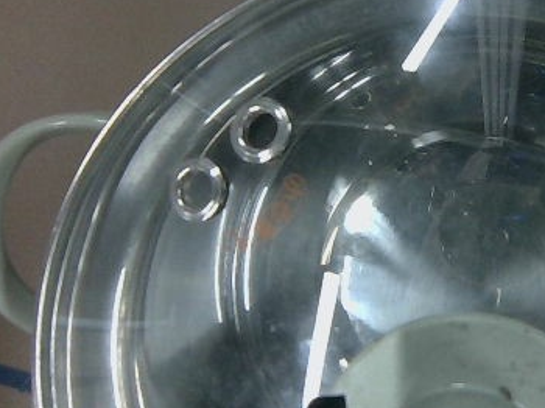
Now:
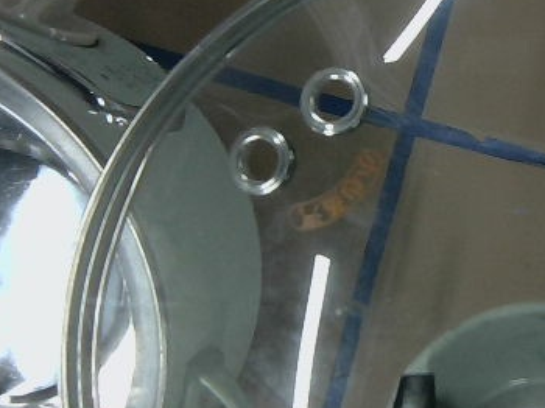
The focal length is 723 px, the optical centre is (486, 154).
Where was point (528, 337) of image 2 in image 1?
moved
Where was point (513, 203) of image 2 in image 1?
out of view
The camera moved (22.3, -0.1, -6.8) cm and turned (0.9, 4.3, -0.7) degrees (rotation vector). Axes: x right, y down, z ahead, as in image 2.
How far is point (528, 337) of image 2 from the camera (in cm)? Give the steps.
Match in image 1: it moved, so can't triangulate
Depth ≈ 15.5 cm
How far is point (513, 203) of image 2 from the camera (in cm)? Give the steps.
Match in image 1: out of view, so can't triangulate
Depth ≈ 40.3 cm
